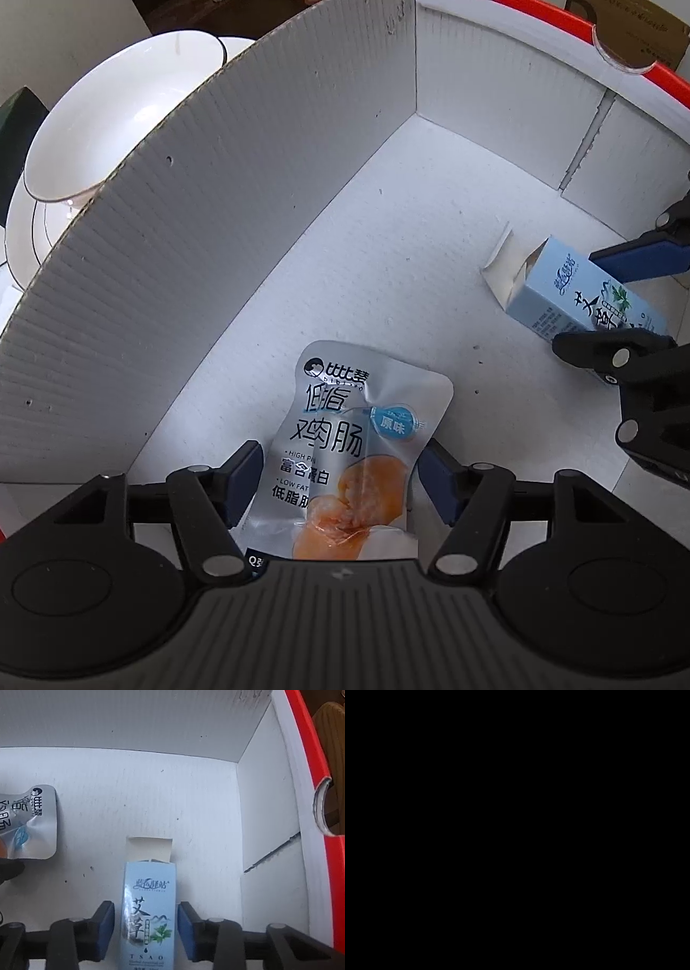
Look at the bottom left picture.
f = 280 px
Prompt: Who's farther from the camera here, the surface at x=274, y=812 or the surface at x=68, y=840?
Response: The surface at x=68, y=840

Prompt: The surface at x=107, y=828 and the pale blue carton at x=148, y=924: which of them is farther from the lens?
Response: The surface at x=107, y=828

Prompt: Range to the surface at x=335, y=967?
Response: 0.059 m

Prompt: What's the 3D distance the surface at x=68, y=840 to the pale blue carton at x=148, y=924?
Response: 0.089 m

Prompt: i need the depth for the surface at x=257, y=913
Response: 0.169 m

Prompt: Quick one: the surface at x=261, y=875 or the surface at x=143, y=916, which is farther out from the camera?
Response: The surface at x=261, y=875

